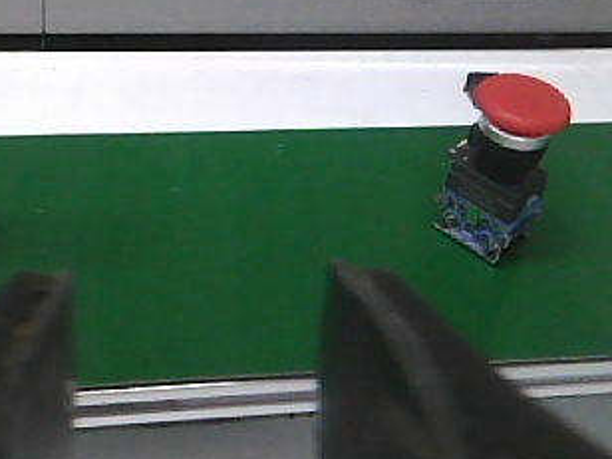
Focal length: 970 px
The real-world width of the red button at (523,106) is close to 4 centimetres.
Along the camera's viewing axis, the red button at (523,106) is 40 centimetres out.
